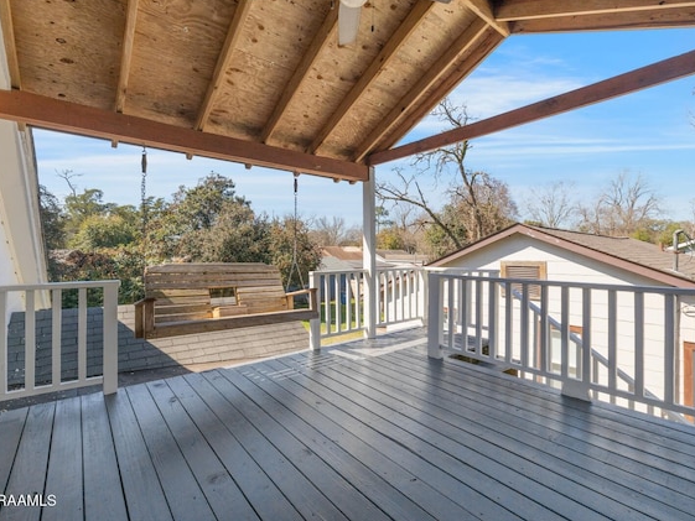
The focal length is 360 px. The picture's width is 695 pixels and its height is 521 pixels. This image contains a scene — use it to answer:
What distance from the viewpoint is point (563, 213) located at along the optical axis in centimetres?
1282

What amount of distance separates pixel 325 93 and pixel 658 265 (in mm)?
5886

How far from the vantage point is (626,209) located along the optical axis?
11.8m

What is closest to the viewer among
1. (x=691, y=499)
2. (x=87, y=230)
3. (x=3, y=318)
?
(x=691, y=499)

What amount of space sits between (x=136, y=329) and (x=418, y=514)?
2563 mm

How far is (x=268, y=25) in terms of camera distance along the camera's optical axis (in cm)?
291

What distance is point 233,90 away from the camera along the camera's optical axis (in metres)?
3.34

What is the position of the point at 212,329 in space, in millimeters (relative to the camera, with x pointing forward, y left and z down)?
(3256, 1227, 629)

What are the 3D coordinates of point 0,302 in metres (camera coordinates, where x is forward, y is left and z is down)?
(2.45, 2.39, 0.29)

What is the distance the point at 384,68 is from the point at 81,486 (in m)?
3.75

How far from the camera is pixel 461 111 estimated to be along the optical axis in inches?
441

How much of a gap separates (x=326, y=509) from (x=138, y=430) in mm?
1453

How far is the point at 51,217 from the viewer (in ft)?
34.4

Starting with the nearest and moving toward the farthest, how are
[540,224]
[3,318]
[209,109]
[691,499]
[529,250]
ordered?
[691,499] < [3,318] < [209,109] < [529,250] < [540,224]

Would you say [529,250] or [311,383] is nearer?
[311,383]

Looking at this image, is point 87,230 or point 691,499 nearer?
point 691,499

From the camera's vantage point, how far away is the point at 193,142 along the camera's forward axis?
3360 millimetres

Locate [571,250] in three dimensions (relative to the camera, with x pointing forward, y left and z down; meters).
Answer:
(6.23, -3.82, -0.17)

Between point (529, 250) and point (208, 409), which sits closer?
point (208, 409)

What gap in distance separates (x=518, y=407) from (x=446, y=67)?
306 centimetres

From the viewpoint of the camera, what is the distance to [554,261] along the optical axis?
6462 millimetres

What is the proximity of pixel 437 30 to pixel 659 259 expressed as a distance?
6083 mm

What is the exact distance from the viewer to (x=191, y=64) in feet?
9.95
